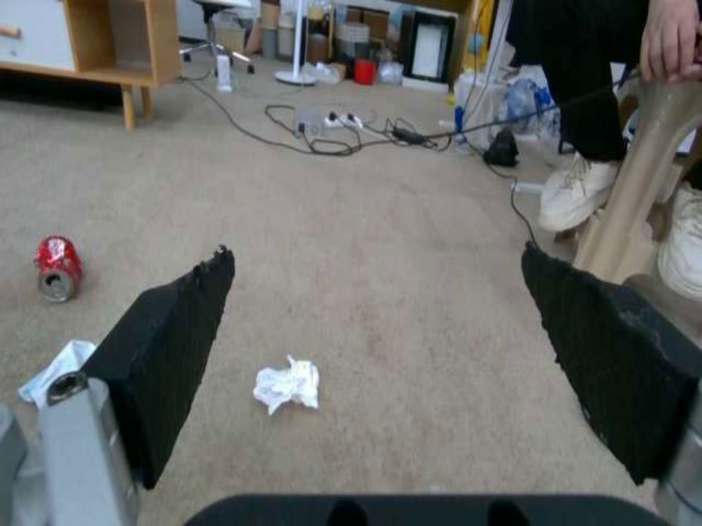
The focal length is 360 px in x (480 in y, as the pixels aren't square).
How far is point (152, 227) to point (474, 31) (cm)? 366.7
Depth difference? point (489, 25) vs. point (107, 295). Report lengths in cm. 314.8
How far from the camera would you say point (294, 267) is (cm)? 88.5
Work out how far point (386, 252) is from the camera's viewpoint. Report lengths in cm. 100.1
